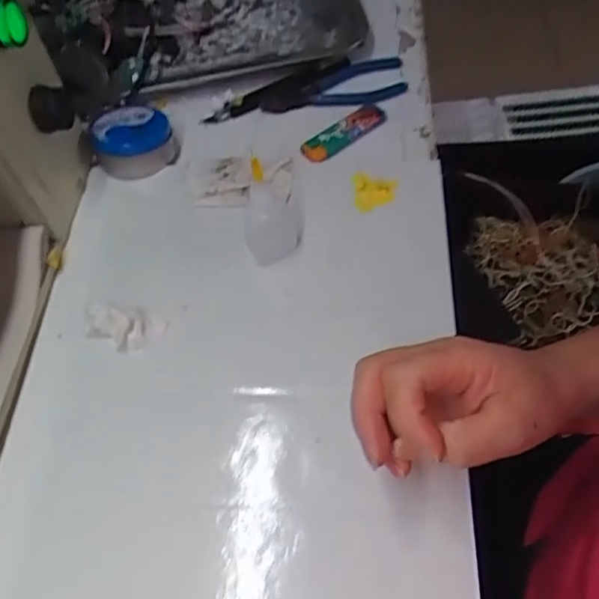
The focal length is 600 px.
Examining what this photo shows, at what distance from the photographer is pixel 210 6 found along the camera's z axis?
53.8 centimetres

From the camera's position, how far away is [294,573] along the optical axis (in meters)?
0.311

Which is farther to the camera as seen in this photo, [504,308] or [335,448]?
[504,308]

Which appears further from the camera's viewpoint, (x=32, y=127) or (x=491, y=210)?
(x=491, y=210)

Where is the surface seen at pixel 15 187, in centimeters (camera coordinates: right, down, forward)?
(-18.3, -7.2, 38.4)

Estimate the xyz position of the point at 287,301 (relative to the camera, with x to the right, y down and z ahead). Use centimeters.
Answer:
(-0.9, 0.1, 43.0)

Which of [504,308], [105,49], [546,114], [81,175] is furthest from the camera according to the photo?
[546,114]

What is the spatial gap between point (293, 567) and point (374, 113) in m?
0.346

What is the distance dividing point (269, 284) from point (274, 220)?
0.173ft

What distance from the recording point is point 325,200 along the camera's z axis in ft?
1.421

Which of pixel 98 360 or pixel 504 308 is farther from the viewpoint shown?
pixel 504 308

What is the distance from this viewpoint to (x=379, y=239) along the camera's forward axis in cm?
44.0

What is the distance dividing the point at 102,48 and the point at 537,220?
0.529 meters

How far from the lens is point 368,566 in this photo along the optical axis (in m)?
0.311

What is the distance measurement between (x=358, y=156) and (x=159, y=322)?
0.663 ft

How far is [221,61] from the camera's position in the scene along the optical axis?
518 mm

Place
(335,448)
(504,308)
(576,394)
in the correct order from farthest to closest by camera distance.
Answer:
(504,308), (335,448), (576,394)

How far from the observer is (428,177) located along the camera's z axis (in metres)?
0.451

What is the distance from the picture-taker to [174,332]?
0.399m

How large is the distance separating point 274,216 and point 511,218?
18.01 inches

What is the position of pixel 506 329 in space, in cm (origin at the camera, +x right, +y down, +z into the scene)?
(22.8, 3.3, 65.4)

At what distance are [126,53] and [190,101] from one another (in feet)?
0.286

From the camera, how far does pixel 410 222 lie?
0.441 m
